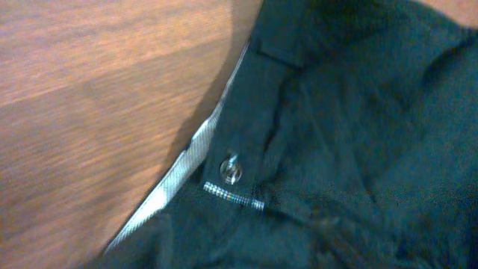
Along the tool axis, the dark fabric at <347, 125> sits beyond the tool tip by 120 millimetres.
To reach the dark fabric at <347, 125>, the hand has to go right.
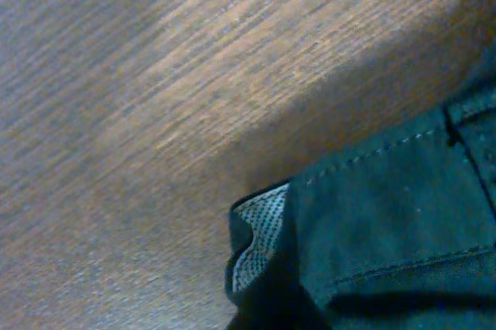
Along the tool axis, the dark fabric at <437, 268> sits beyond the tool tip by 6 millimetres.
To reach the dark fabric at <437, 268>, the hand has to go right.
